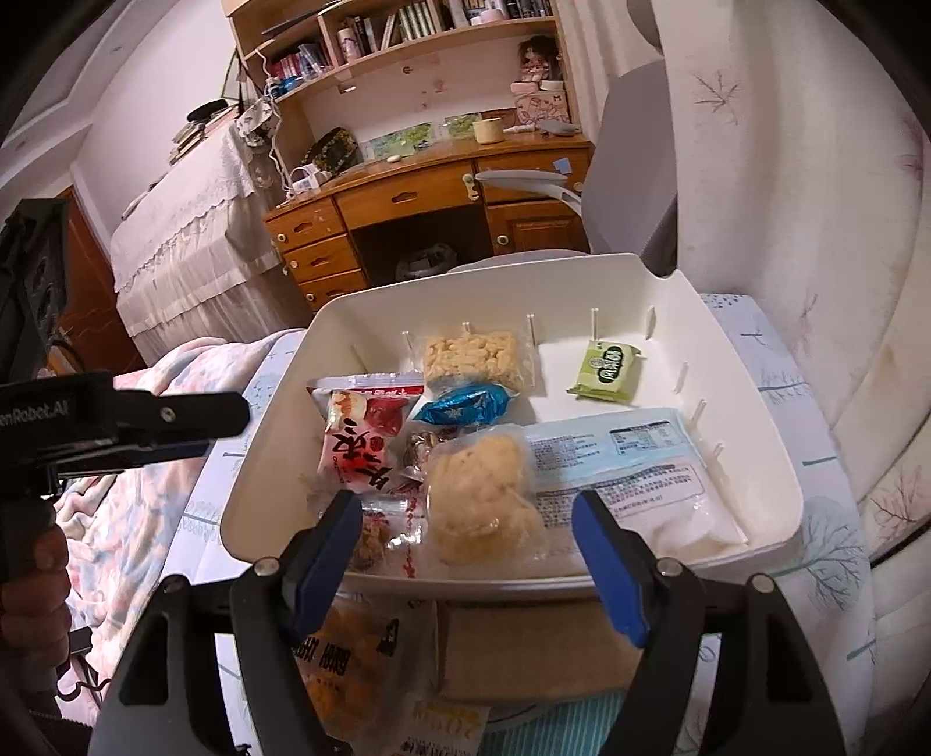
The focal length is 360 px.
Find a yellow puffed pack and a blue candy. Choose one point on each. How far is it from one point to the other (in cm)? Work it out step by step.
Yellow puffed pack: pixel (480, 500), depth ≈ 17.1 cm
Blue candy: pixel (463, 405), depth ≈ 26.7 cm
Gap in the image plane ≈ 4.7 cm
Depth gap = 26.7 - 17.1 = 9.6 cm
Distance = √(gap in the image plane² + depth gap²) = √(4.7² + 9.6²) = 10.7 cm
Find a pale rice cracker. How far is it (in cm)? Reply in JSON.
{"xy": [472, 355], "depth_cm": 29.6}
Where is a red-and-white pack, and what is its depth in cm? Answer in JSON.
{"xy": [361, 431], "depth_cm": 23.2}
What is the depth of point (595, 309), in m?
0.295
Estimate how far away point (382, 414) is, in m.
0.240
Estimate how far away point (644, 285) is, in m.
0.271
